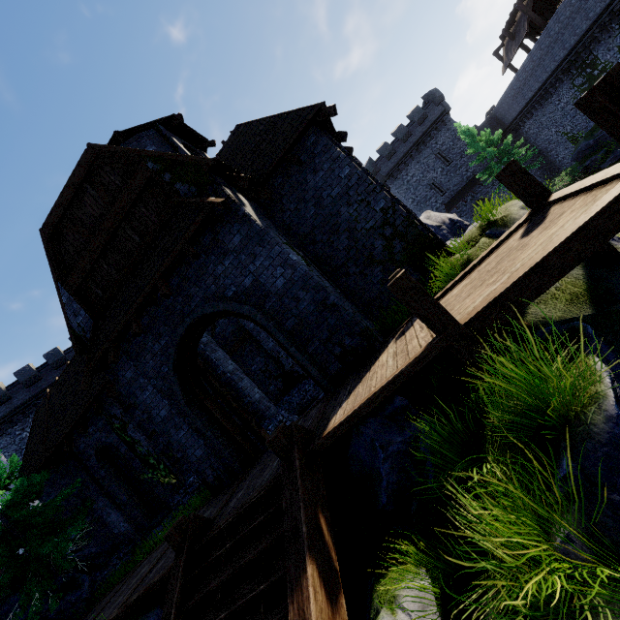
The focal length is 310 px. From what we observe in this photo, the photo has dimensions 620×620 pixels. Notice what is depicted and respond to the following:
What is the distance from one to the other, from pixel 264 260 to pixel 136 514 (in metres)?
13.7

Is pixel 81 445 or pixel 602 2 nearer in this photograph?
pixel 81 445

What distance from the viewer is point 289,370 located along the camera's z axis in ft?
54.4

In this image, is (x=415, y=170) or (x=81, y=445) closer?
(x=81, y=445)

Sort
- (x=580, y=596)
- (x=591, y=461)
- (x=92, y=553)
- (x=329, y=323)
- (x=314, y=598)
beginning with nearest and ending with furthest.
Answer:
(x=580, y=596) < (x=591, y=461) < (x=314, y=598) < (x=329, y=323) < (x=92, y=553)

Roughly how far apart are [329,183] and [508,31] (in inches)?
1291

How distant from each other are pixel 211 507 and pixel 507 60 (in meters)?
42.2

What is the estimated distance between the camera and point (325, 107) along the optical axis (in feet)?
29.0

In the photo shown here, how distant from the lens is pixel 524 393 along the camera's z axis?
2703mm

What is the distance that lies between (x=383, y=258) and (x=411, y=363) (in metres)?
5.94

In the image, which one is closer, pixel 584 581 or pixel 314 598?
pixel 584 581

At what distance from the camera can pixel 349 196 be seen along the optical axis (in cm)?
959

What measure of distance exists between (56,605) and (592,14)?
137ft

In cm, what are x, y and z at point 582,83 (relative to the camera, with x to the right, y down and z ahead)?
(2271, -1884, 2581)

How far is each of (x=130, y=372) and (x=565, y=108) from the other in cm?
4102

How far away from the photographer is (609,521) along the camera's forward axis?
7.04 feet

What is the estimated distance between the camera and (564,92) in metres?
27.8

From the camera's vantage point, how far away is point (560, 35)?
23469 millimetres

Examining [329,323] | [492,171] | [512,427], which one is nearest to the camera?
[512,427]

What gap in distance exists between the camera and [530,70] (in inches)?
1103

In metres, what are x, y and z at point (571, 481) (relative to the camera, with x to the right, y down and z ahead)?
(1.98, 1.30, 2.35)

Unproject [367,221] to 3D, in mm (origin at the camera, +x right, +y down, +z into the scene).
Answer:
(1777, -2732, 9555)

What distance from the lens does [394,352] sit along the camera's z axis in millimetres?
5590
